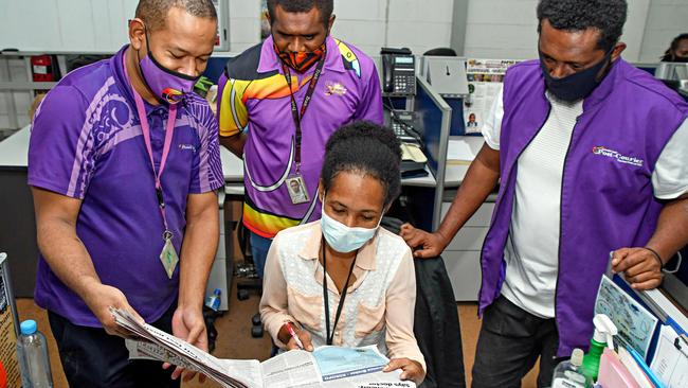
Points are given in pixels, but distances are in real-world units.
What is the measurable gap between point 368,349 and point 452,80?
214cm

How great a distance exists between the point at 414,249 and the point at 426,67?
191cm

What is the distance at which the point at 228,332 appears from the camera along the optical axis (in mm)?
2787

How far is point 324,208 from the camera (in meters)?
1.36

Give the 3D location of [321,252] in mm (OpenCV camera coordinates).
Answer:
(-57, 146, 1402)

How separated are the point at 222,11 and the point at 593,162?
3.55 meters

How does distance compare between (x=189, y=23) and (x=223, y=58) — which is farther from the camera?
(x=223, y=58)

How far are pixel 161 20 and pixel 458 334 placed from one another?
40.5 inches

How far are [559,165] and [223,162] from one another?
179cm

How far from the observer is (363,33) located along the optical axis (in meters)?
4.68

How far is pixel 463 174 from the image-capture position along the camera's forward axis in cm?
277

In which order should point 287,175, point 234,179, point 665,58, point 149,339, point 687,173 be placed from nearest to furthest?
1. point 149,339
2. point 687,173
3. point 287,175
4. point 234,179
5. point 665,58

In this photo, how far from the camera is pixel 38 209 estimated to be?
47.2 inches

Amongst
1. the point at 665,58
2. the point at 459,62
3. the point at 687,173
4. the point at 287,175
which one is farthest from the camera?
the point at 665,58

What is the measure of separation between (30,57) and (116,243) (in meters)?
3.48

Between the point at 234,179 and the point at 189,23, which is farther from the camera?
the point at 234,179

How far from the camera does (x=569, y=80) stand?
4.25ft

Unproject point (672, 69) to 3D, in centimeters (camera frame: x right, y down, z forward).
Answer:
(194, -73, 333)

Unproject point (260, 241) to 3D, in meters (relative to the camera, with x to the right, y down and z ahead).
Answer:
(-0.29, 0.16, 1.94)

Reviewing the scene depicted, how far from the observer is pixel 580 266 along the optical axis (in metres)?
1.43

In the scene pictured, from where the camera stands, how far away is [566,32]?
4.08 feet

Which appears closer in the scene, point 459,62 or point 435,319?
point 435,319

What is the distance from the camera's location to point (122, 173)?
4.00ft
